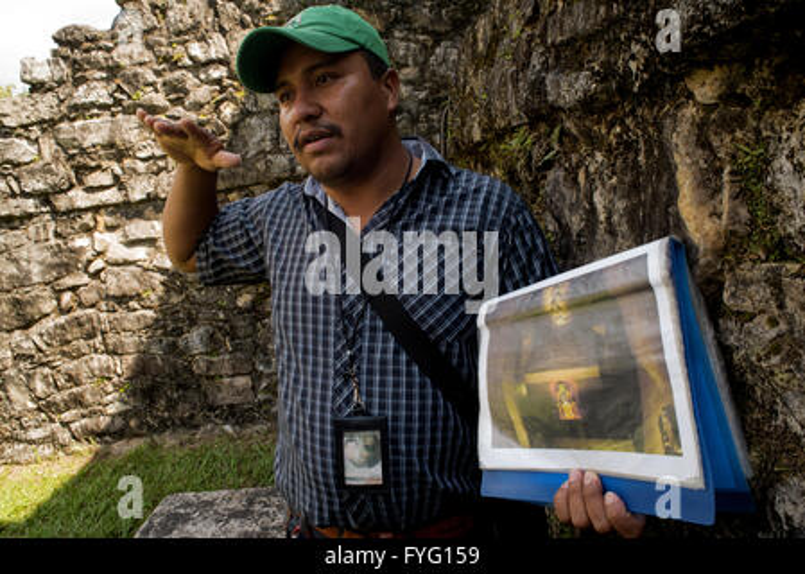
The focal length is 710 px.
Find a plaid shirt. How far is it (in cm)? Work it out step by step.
Location: (377, 352)
Edges: (363, 528), (406, 140)
Apparent size = √((406 − 363)² + (528 − 140)²) = 390 px
Actual size ≈ 56.9 cm
Distance from the camera = focal length × actual size ÷ apparent size = 710 × 56.9 ÷ 390 = 103.6 cm
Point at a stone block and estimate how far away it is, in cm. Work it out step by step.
Location: (217, 515)
Edges: (140, 526), (285, 510)
Apparent size = √((285 − 140)² + (526 − 510)²) = 146 px
Actual size ≈ 37.3 cm
Distance from the camera = focal length × actual size ÷ apparent size = 710 × 37.3 ÷ 146 = 181.4 cm
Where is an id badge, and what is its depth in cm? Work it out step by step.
Location: (363, 452)
Edges: (359, 417), (366, 488)
Apparent size = √((366 − 359)² + (488 − 417)²) = 71 px
Actual size ≈ 10.0 cm
Distance from the camera = focal length × actual size ÷ apparent size = 710 × 10.0 ÷ 71 = 100.0 cm
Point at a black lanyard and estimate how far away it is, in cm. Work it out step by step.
Location: (363, 305)
Edges: (352, 413), (409, 153)
Apparent size = √((409 − 352)² + (413 − 153)²) = 266 px
Actual size ≈ 37.7 cm
Distance from the camera = focal length × actual size ÷ apparent size = 710 × 37.7 ÷ 266 = 100.6 cm
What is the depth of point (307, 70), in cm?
105.7
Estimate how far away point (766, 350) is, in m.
0.801
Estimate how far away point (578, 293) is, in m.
0.801
